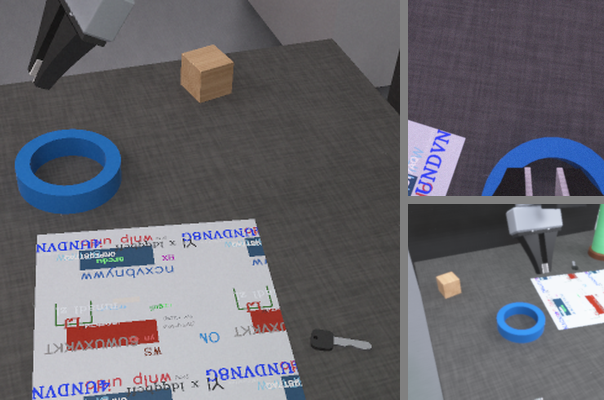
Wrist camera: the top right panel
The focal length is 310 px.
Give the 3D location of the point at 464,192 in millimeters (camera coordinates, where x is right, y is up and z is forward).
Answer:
(-32, -73, 243)

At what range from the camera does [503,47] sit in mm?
271

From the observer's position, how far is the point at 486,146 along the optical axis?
252 mm

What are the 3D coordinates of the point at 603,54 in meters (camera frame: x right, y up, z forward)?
(0.088, 0.040, 0.275)

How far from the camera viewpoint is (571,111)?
26.1 centimetres

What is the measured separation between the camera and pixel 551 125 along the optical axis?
0.258m

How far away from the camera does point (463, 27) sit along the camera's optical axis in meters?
0.272

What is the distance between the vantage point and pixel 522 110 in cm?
26.0

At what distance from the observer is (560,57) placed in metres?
0.272

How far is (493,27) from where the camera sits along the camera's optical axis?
0.274 metres

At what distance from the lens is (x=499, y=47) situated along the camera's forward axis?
27.0cm

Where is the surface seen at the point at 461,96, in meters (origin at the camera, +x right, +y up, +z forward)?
(-0.037, 0.001, 0.259)
